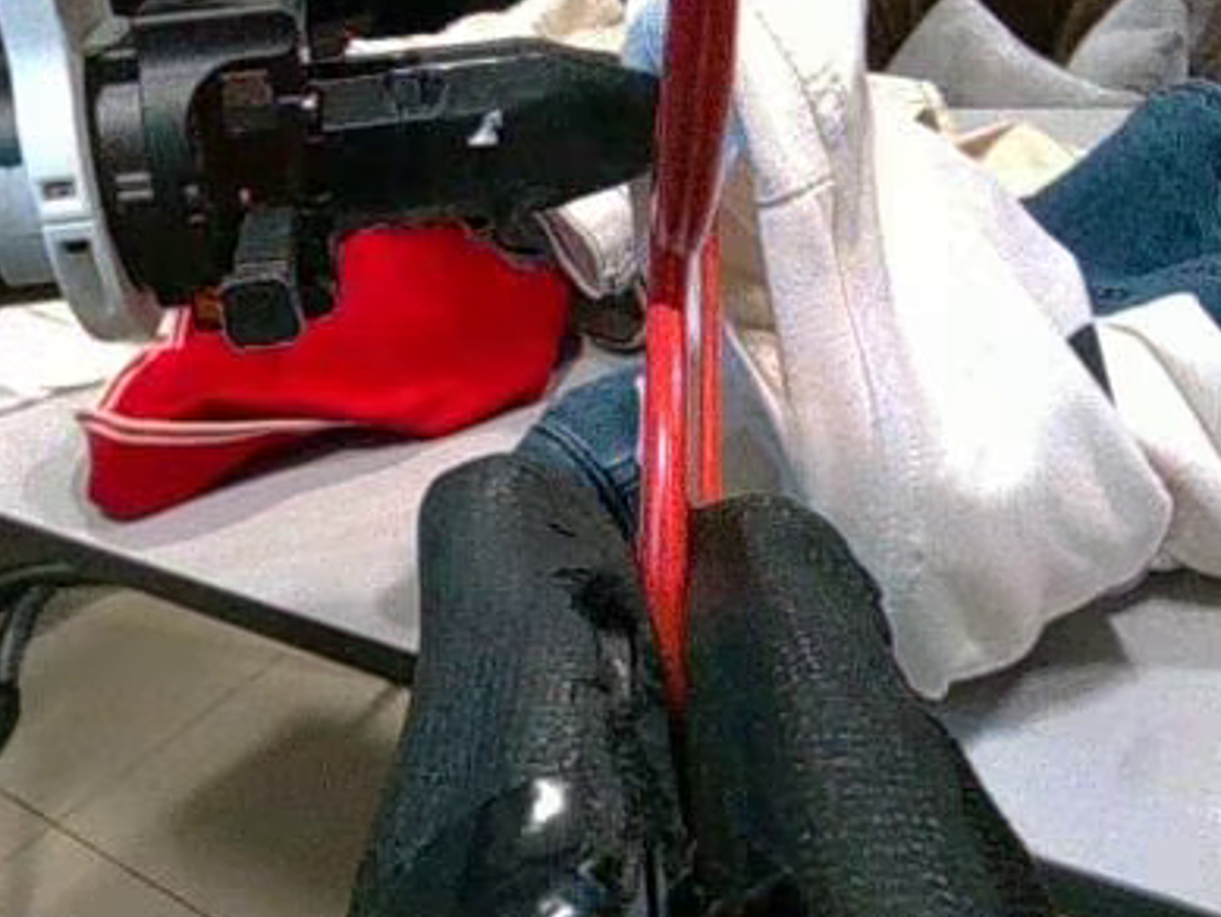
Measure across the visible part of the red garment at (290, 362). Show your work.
Physical size ≈ 20.7 cm
Endpoints: (82, 419), (566, 288)
Size in the image = √((566 - 82)² + (419 - 288)²) = 501 px
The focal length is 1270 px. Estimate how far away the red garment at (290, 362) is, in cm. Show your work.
Depth = focal length · physical size / size in the image = 1270 · 20.7 / 501 = 52.5 cm
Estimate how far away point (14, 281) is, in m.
0.252
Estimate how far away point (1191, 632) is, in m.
0.320
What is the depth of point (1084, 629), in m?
0.330
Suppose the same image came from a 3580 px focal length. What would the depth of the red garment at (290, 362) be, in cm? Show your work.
Depth = focal length · physical size / size in the image = 3580 · 20.7 / 501 = 147.9 cm
